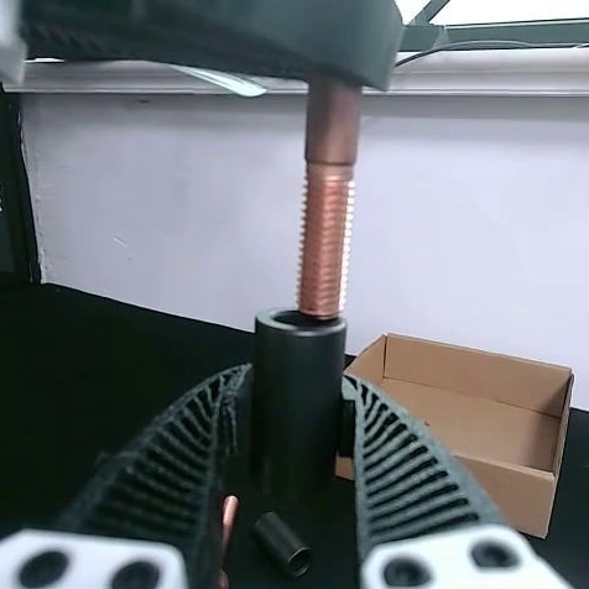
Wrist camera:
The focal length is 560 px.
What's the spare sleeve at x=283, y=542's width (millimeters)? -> roughly 17 mm
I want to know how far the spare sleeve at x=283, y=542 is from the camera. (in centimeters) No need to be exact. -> roughly 30 cm
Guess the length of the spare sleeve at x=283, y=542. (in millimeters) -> roughly 37 mm
